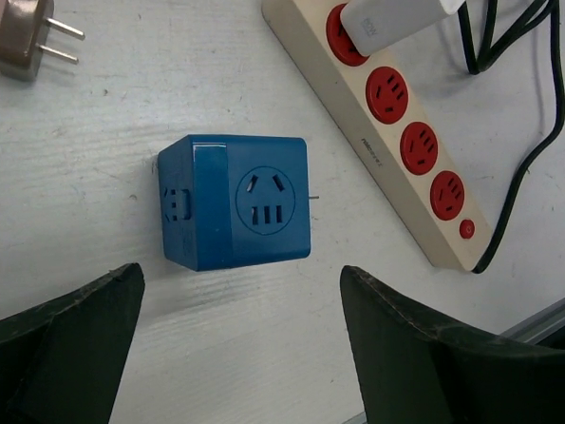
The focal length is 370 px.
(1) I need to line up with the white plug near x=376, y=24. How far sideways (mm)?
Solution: I'd say 72 mm to the right.
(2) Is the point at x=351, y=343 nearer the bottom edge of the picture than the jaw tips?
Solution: Yes.
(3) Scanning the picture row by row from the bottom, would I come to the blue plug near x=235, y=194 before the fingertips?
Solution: No.
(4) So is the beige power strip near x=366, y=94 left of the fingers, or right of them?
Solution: Right, as far as I can tell.
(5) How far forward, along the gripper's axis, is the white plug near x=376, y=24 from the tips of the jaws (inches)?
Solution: 5 in or so.
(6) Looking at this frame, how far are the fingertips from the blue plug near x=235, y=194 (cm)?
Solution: The fingertips are 4 cm from the blue plug near x=235, y=194.
